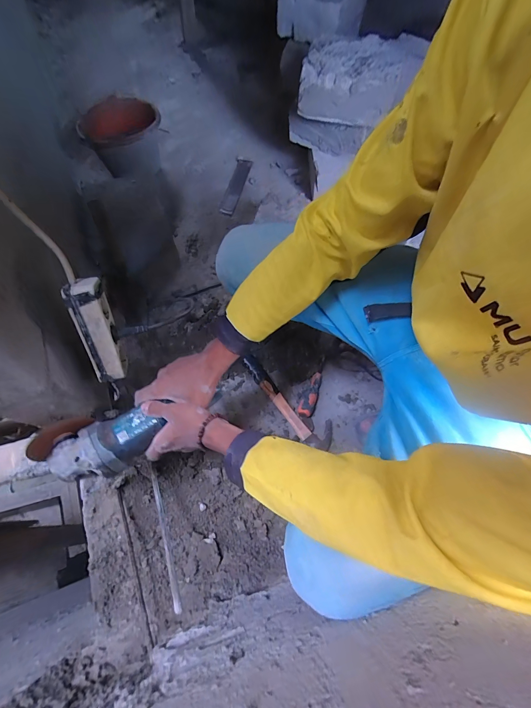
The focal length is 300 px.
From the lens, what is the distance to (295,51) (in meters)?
1.057

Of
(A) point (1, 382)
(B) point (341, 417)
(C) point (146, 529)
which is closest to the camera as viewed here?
(A) point (1, 382)

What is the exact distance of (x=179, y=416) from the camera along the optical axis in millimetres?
413

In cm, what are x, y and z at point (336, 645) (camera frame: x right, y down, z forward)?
(6.3, 26.4, 26.8)

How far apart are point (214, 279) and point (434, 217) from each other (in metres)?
0.650

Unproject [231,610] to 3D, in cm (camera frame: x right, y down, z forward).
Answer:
(-5.2, 39.7, 45.5)

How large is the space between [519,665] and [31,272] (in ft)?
2.269

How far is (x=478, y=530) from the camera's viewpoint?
199 millimetres

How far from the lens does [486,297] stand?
0.808ft

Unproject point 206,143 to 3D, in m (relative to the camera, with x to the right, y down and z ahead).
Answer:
(-0.223, -0.782, 1.154)

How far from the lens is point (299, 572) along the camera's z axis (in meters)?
0.311

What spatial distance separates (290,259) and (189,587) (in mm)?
573

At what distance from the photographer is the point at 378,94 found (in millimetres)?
791

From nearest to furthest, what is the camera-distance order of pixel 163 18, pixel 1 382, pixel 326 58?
pixel 1 382, pixel 326 58, pixel 163 18

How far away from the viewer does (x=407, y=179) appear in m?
0.274

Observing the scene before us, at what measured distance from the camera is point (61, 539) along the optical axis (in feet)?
4.291

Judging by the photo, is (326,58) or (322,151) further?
(322,151)

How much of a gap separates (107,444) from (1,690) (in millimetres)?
401

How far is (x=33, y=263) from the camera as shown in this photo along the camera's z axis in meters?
0.494

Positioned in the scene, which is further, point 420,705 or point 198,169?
point 198,169

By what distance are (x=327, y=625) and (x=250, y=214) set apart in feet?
3.405

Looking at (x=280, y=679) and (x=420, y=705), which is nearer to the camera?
(x=420, y=705)

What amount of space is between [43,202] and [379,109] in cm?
88.9
